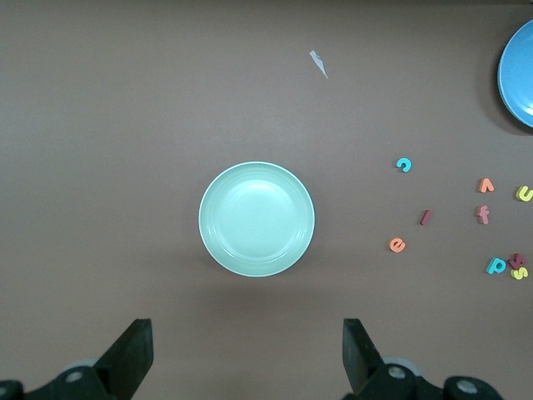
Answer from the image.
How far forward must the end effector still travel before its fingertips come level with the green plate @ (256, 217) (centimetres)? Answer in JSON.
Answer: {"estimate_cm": 40.3}
